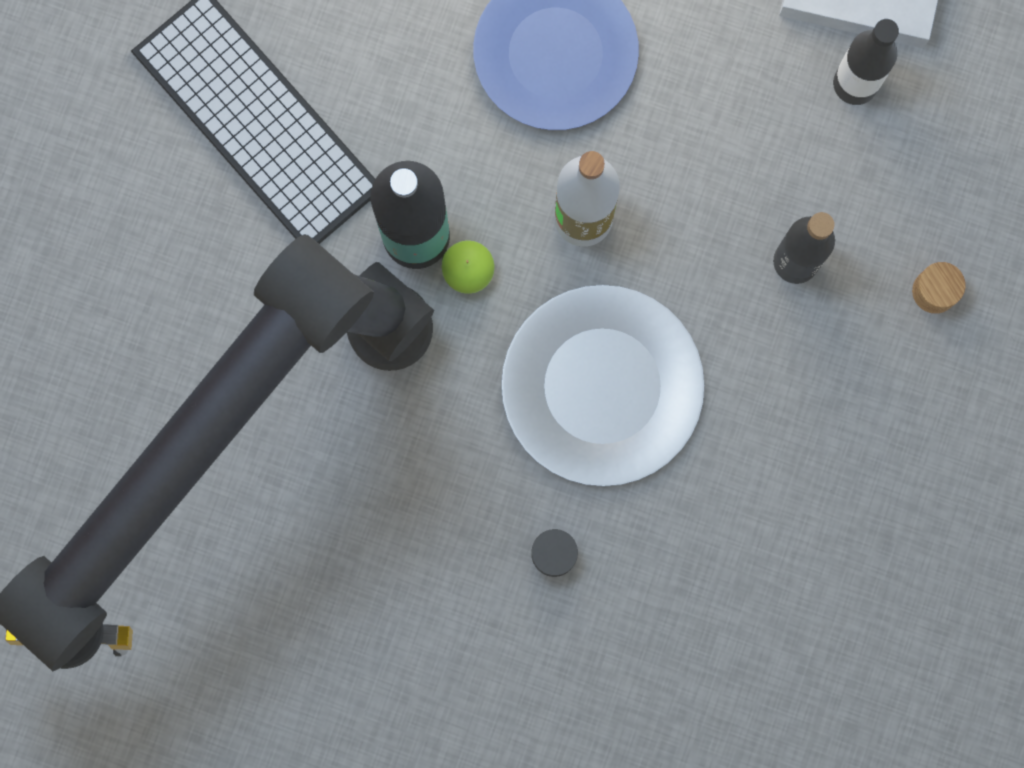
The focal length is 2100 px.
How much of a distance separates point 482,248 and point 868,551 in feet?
2.055

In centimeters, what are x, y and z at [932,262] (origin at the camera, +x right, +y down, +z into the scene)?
(54.7, -15.8, 272.6)

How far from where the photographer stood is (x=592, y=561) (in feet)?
8.780

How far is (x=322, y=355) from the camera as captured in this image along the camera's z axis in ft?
8.896

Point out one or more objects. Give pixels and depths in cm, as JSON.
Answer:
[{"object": "bottle", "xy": [586, 199], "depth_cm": 251.6}]

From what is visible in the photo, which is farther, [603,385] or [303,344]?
[603,385]

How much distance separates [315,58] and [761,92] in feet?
1.931

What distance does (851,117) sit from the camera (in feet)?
9.029

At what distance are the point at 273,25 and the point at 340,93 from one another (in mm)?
129

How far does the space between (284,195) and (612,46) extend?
473mm

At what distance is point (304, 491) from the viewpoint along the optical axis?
8.821ft

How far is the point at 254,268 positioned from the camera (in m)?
2.727

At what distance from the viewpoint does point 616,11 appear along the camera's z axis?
108.40 inches

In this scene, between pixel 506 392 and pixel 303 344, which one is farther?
pixel 506 392

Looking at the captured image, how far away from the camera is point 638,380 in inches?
106.40

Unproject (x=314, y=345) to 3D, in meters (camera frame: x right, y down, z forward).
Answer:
(-0.202, -0.039, 2.140)

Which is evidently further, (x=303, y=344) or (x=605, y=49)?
(x=605, y=49)

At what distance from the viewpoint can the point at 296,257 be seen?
2.121m
